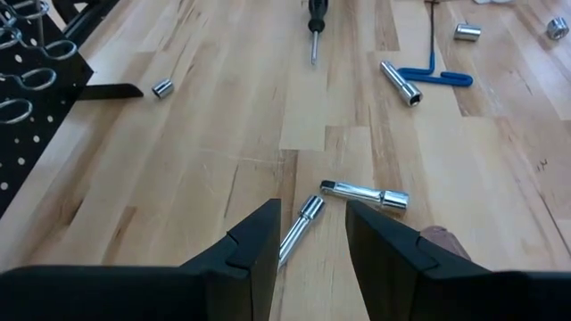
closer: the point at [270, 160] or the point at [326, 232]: The point at [326, 232]
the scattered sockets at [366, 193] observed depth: 23.6 centimeters
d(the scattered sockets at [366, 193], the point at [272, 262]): 16.7 centimeters
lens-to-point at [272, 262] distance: 8.3 centimeters
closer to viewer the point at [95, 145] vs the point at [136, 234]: The point at [136, 234]
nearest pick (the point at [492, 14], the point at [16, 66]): The point at [16, 66]
